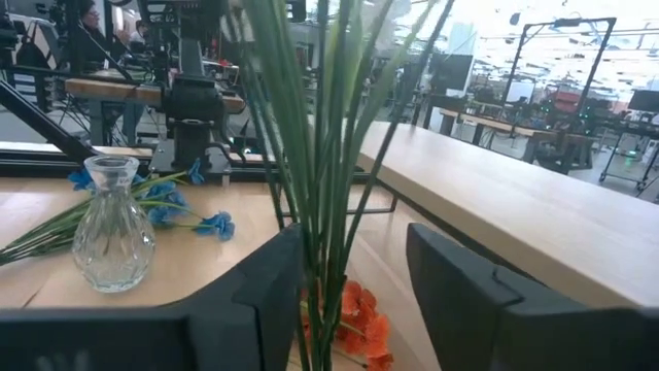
If the bloom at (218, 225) were pushed to the left in the image, would it end up nearer the photo's centre?

no

Which way would a fan aimed from the vase at the bloom push the air, left or right as seen by the camera?

right

Which half of the photo would a careless crop have to discard to lose the vase, left or right?

left

